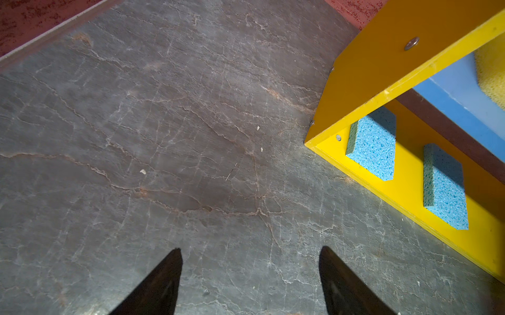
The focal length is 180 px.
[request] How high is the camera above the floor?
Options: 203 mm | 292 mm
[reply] 203 mm
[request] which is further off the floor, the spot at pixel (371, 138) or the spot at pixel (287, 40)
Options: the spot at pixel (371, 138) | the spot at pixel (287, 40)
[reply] the spot at pixel (371, 138)
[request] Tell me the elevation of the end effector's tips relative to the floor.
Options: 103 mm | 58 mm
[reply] 103 mm
